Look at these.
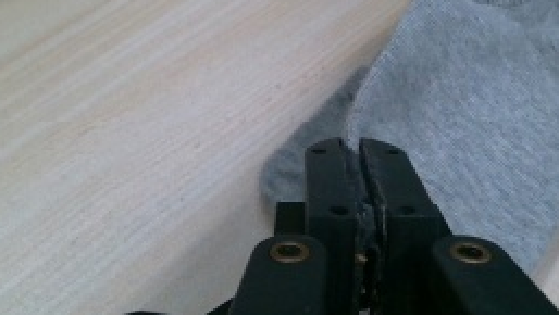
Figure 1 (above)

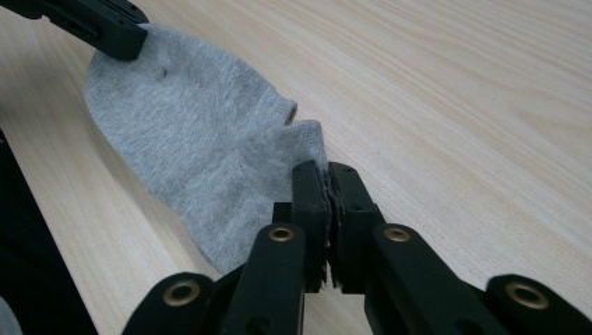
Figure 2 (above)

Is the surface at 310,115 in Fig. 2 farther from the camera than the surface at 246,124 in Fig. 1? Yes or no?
Yes

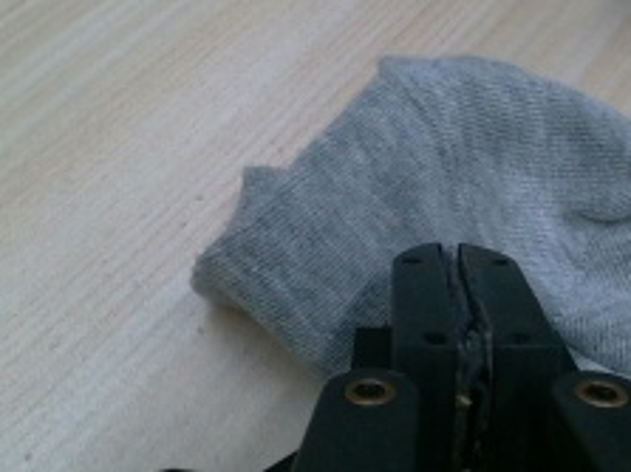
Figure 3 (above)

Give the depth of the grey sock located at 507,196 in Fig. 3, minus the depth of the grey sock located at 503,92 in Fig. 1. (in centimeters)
-5.4 centimetres

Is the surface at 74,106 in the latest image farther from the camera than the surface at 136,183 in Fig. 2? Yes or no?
No

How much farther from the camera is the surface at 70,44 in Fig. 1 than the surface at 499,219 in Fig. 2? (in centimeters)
2.6 centimetres

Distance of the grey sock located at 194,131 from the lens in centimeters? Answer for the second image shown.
15.7 centimetres

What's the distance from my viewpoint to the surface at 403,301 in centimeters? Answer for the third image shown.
8.4 centimetres

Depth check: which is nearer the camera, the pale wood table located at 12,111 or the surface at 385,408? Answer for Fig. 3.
The surface at 385,408

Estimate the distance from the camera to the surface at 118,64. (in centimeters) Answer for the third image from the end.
17.3 centimetres

